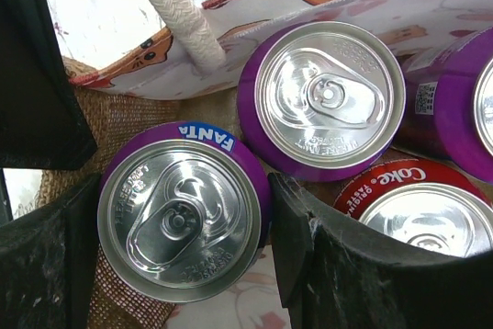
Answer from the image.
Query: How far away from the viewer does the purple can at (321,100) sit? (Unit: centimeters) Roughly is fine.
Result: 13 centimeters.
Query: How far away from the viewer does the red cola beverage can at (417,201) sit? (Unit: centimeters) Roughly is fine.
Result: 13 centimeters.
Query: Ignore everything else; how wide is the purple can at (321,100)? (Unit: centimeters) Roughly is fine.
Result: 6 centimeters.
